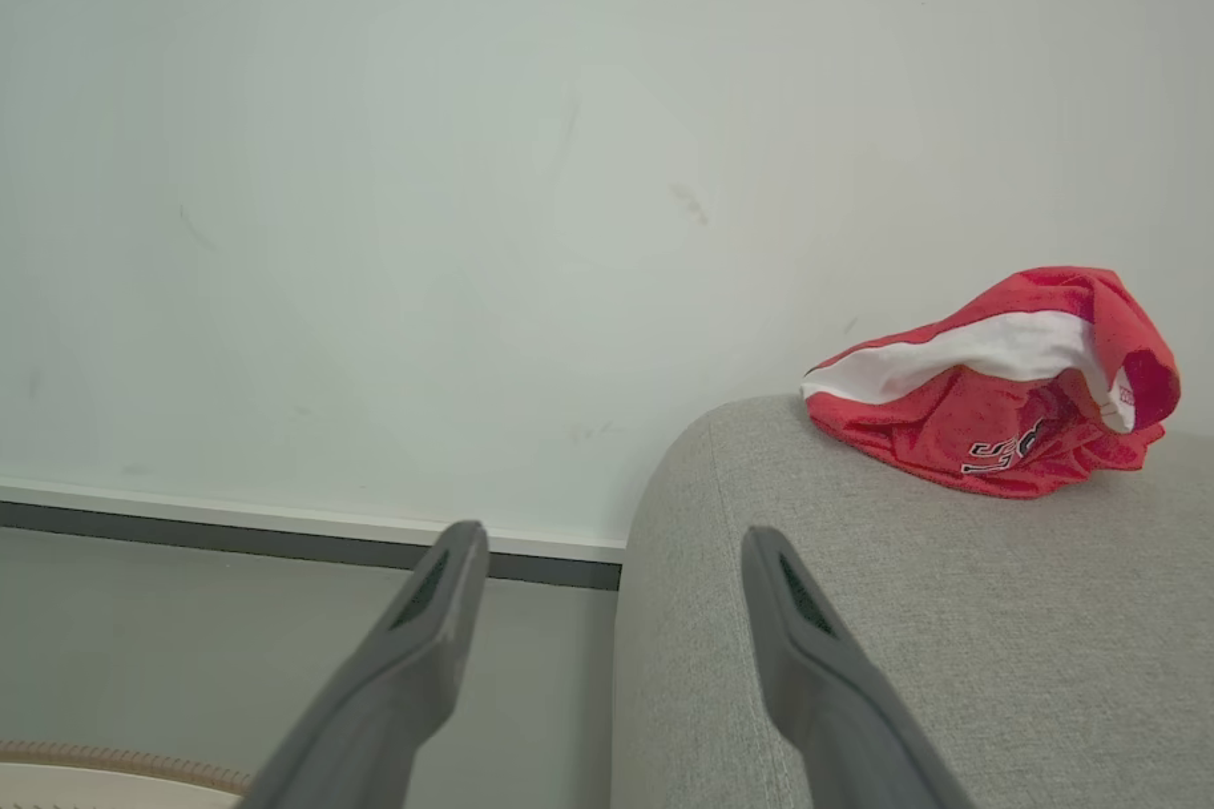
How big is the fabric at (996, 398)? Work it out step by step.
Physical size: about 10.6 cm
Edge pixels: (958, 311), (1040, 495)
Size in pixels = sqrt((1040 - 958)^2 + (495 - 311)^2) = 201 px
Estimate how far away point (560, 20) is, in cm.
45.9
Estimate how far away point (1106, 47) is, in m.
0.45
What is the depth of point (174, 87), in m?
0.48
